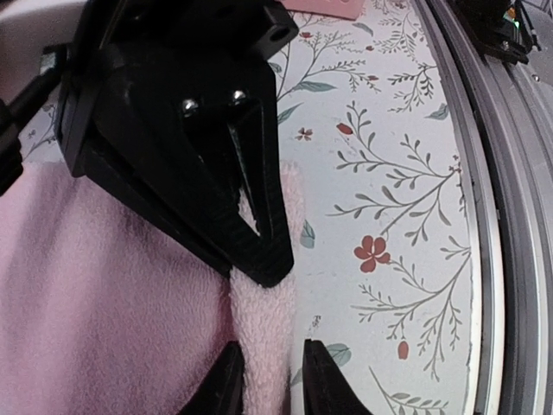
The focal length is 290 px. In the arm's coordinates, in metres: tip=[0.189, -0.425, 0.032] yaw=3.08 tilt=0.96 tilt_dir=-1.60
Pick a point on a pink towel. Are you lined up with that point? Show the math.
Pink towel: at (117, 322)
Spot straight below the gripper: (274, 352)
Error right in the picture ≈ -0.071 m
Error up in the picture ≈ 0.008 m
Picture right, in the arm's axes = (cos(yaw), sin(yaw)) = (cos(3.08), sin(3.08)) = (-0.998, 0.062)
Picture up, in the arm's axes = (-sin(yaw), cos(yaw)) = (-0.062, -0.998)
Move = error right × picture right + error up × picture up = -0.071 × (-0.998, 0.062) + 0.008 × (-0.062, -0.998) = (0.070, -0.012) m
Target = tip + move = (0.189, -0.425) + (0.070, -0.012) = (0.259, -0.437) m
Distance to move = √(0.070² + (-0.012)²) = 0.071 m
Lined up (within 0.02 m)? 0.071 ≥ 0.02, so no
